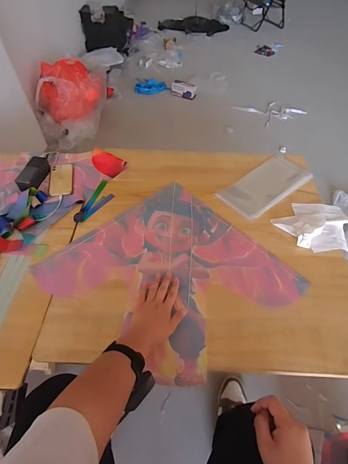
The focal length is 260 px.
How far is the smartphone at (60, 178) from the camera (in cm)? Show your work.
Edges: (61, 164), (61, 195)
Physical span across the view ≈ 11.1 cm
Span in pixels = 195 - 164 = 31 px
Distance = focal length * physical span / span in pixels = 260 * 11.1 / 31 = 93.1 cm
